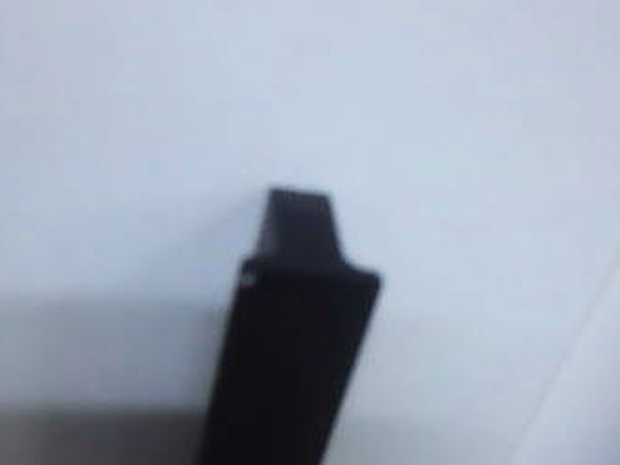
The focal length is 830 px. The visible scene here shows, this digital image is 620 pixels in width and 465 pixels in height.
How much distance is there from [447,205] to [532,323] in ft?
0.071

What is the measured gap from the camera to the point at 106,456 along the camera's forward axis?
10.8 cm

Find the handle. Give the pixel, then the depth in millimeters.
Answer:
[281,432], 83 millimeters

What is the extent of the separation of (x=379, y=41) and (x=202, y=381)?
4.7cm

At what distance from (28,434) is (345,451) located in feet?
0.137

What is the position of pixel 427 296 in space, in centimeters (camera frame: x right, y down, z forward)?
(1.4, 0.8, 10.0)

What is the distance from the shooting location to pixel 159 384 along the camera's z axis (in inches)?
4.05

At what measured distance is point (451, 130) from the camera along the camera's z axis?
0.286 ft

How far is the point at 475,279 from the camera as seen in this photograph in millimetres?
98

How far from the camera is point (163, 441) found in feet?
0.351

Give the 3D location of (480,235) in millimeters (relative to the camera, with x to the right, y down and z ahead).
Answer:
(19, 0, 95)

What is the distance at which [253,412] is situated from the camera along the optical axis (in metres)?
0.082

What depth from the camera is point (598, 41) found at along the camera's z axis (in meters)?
0.083

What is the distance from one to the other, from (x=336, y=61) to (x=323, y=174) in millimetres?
13

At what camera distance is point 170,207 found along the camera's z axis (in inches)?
3.59
